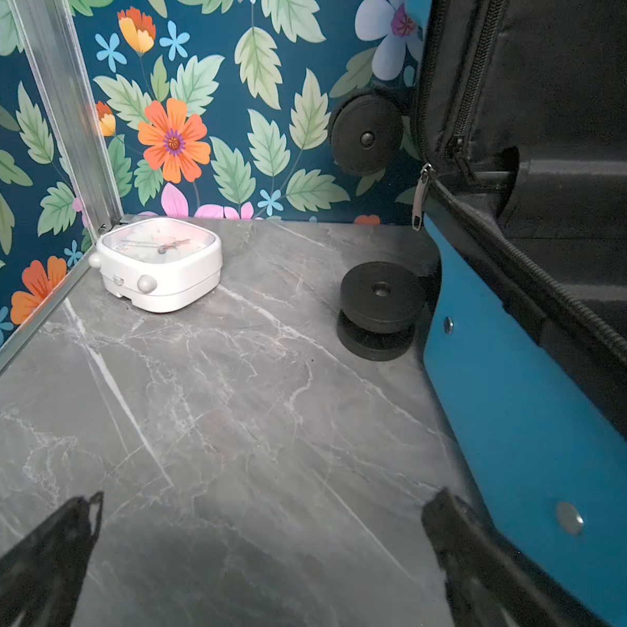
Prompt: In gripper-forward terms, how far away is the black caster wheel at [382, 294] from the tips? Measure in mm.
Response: ~170 millimeters

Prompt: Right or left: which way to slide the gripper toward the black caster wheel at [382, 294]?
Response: Right

